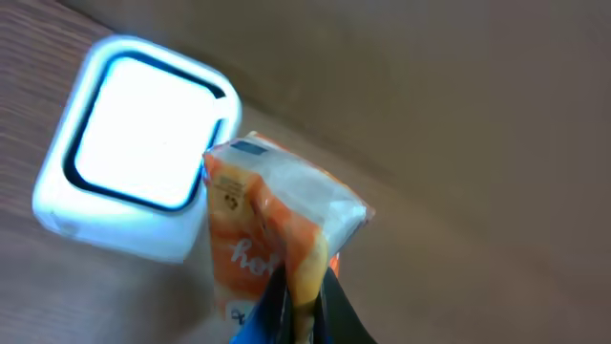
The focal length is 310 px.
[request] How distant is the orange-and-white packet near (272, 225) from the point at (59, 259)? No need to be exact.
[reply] approximately 21 cm
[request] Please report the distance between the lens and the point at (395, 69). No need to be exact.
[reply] approximately 32 cm
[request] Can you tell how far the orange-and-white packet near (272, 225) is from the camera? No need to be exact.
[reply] approximately 7 cm
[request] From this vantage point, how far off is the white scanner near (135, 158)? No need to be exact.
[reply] approximately 18 cm
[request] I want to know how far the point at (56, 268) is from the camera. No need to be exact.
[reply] approximately 20 cm
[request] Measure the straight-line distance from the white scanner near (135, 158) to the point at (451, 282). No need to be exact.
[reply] approximately 34 cm
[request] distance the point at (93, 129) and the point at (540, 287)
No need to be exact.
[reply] approximately 53 cm
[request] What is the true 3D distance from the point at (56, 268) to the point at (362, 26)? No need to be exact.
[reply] approximately 32 cm
